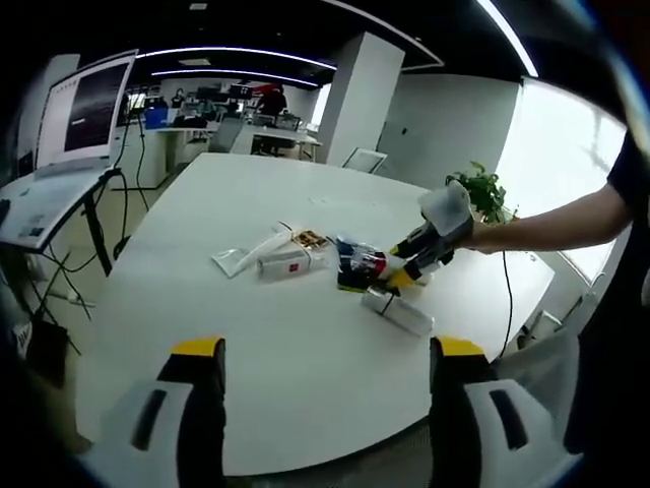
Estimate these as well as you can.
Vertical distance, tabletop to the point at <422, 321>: 2.6 centimeters.
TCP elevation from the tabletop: 13.1 centimeters.
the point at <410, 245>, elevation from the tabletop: 7.8 centimeters.
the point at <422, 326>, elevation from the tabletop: 2.0 centimeters.
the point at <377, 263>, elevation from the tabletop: 4.7 centimeters.
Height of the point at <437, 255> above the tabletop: 10.7 centimeters.
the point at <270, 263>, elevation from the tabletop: 2.7 centimeters.
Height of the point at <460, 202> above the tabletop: 19.9 centimeters.
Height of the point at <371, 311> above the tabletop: 0.0 centimeters.
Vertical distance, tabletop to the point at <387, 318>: 0.0 centimeters.
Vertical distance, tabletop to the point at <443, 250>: 11.8 centimeters.
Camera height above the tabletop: 23.7 centimeters.
